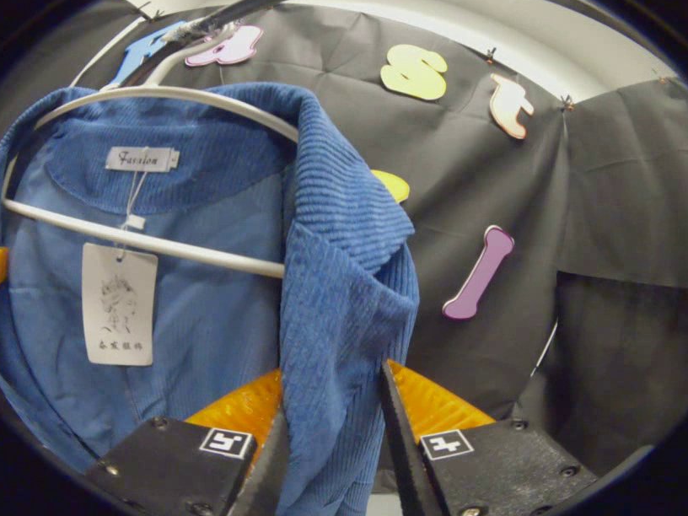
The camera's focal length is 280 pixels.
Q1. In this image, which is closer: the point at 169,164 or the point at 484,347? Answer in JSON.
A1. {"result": "point at 169,164"}

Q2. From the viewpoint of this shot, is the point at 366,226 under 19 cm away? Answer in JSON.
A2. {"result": true}

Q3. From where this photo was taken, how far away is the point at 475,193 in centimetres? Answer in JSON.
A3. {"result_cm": 61.4}

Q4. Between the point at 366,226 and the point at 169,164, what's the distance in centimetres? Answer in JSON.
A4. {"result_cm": 11.5}

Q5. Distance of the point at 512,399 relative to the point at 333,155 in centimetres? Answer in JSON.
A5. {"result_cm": 100.9}

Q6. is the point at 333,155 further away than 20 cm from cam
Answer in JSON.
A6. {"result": false}

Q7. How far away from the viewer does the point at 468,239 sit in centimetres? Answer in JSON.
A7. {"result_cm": 61.5}

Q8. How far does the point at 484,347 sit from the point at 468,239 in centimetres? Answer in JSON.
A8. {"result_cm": 34.7}

